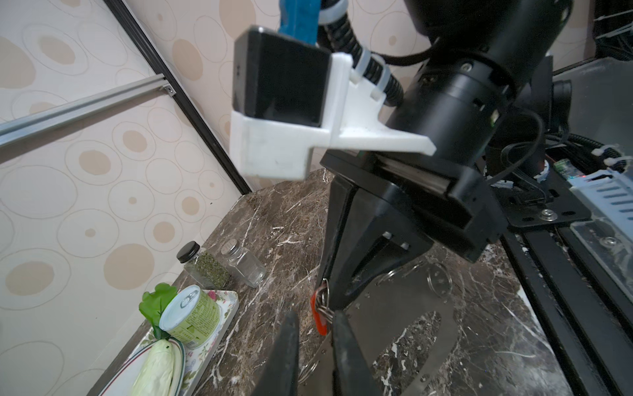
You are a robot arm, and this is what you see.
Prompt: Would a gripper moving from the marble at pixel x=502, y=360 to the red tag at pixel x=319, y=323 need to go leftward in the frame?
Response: yes

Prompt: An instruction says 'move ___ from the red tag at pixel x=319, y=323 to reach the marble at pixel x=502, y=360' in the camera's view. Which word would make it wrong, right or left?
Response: left

